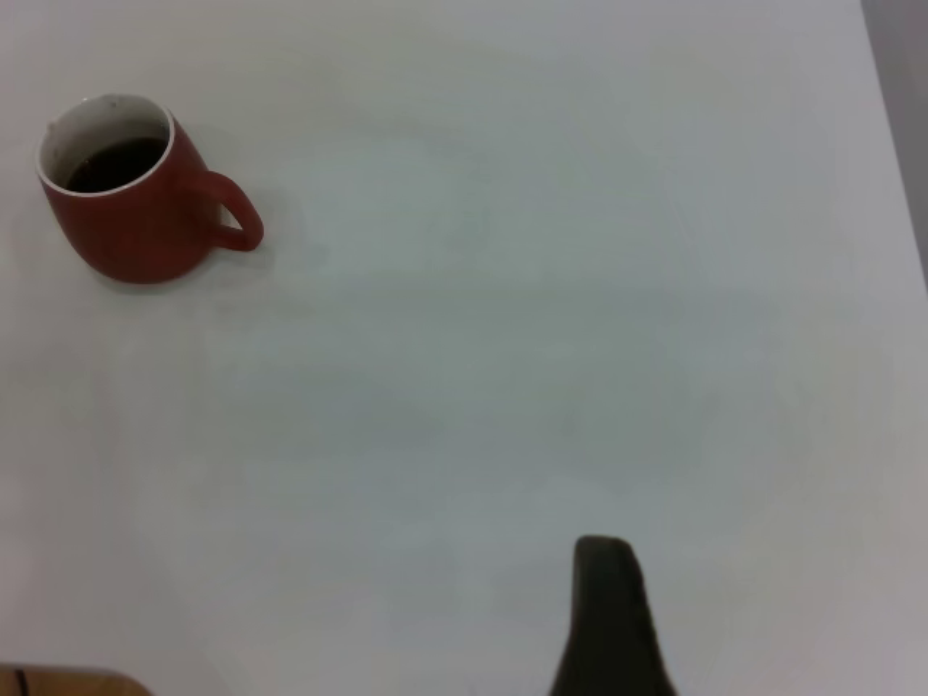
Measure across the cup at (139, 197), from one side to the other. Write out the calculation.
True span ≈ 9.7 cm
Edges: (79, 254), (195, 145)
Span in pixels = √((195 − 79)² + (254 − 145)²) = 159 px
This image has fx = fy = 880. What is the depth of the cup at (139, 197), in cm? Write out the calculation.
Distance from the camera = focal length × true span / span in pixels = 880 × 9.7 / 159 = 53.7 cm
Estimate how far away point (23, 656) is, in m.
0.46
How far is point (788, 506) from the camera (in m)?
0.49
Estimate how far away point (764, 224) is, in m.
0.59
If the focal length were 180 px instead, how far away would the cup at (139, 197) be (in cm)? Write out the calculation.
Distance from the camera = focal length × true span / span in pixels = 180 × 9.7 / 159 = 11.0 cm
